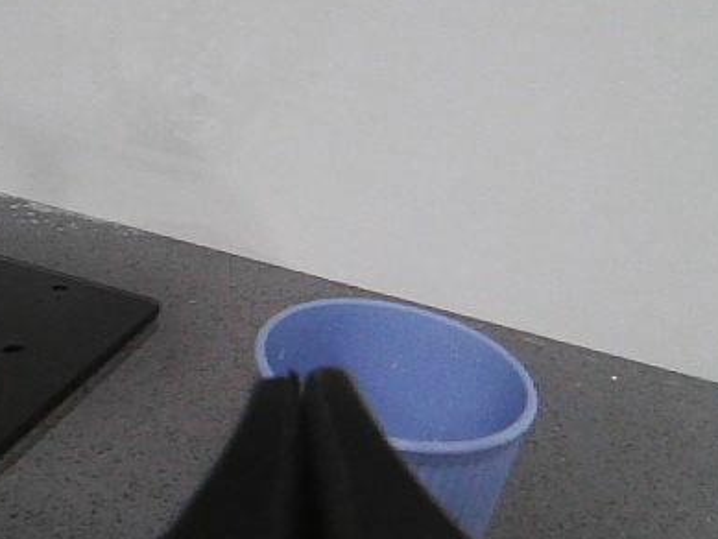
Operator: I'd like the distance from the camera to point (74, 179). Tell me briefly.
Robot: Depth: 587 millimeters.
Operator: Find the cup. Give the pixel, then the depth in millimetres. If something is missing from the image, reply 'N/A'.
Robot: (401, 390), 299 millimeters
